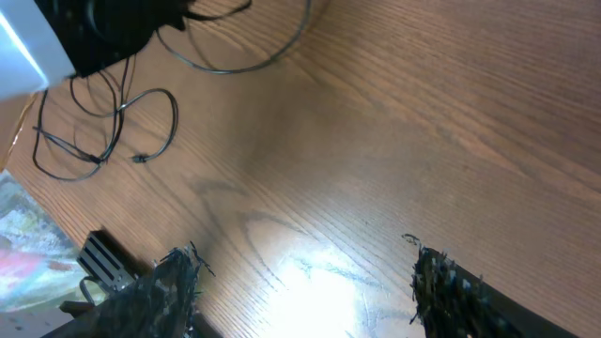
> Please give distance of the surface at <123, 324> from the surface at <137, 323>.
4 millimeters
> From the camera, how far is the surface at <121, 249>?
A) 518 millimeters
B) 199 millimeters
C) 835 millimeters
D) 321 millimeters
A
> Estimate the camera's range to the surface at <123, 324>.
A) 60 millimeters
B) 121 millimeters
A
> As seen in the photo, which lies farther from the camera: the surface at <429, 107> or the surface at <310, 52>?
A) the surface at <310, 52>
B) the surface at <429, 107>
A
> Camera-wise, the surface at <137, 323> or the surface at <213, 216>, which is closer?
A) the surface at <213, 216>
B) the surface at <137, 323>
B
> Estimate depth: the surface at <437, 175>.
A) 348 millimeters
B) 161 millimeters
C) 1636 millimeters
D) 755 millimeters
A
> Any idea how far the surface at <437, 175> is from the surface at <121, 249>?
A) 348 millimeters
B) 508 millimeters
B
